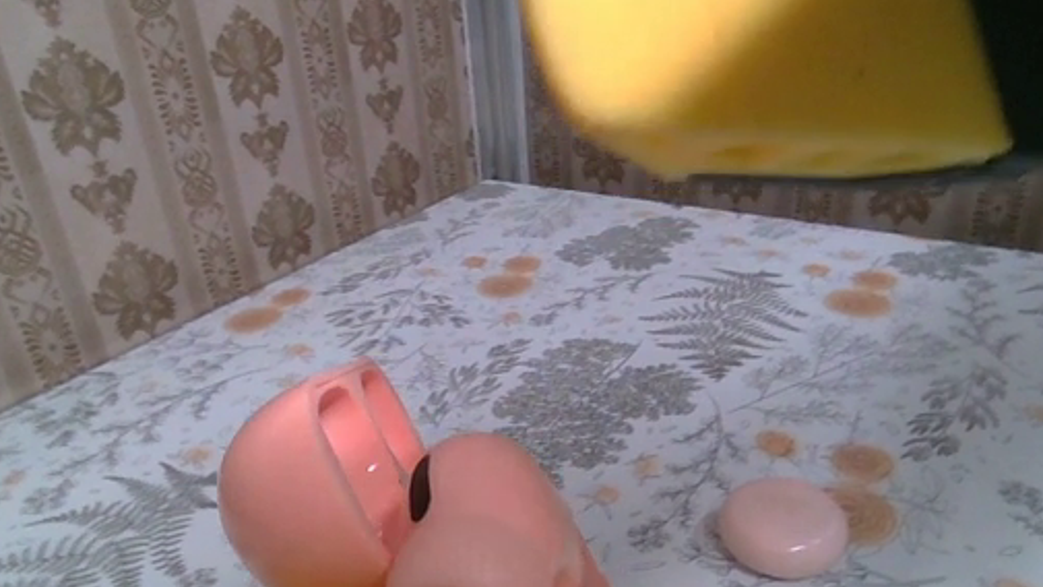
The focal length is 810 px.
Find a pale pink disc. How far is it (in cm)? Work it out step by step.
Location: (781, 526)
Opposite edges: (719, 528), (847, 528)
Size in the image = 847 − 719 = 128 px
Actual size ≈ 4.9 cm
Distance = focal length × actual size / size in the image = 810 × 4.9 / 128 = 31.0 cm
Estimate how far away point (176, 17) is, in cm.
56.3
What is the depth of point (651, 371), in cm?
46.8
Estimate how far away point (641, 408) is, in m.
0.433
